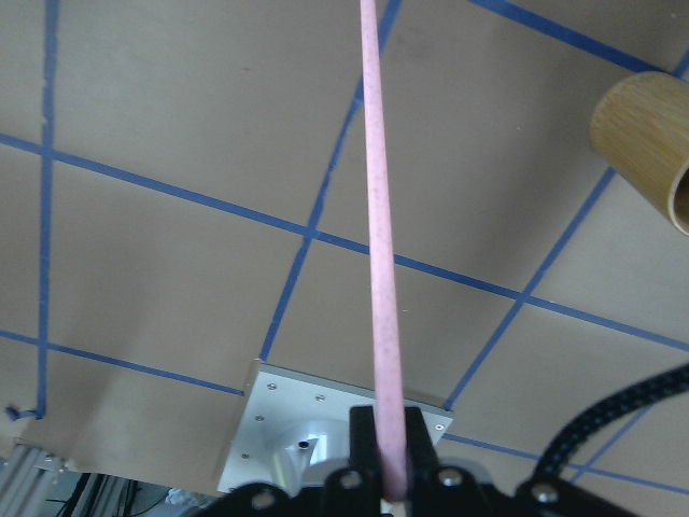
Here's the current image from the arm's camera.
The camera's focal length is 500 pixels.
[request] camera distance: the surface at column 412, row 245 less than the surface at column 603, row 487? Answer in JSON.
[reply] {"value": true}
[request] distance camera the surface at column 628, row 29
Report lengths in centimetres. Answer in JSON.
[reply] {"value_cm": 38.8}
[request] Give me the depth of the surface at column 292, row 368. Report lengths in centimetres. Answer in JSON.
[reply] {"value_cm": 59.1}
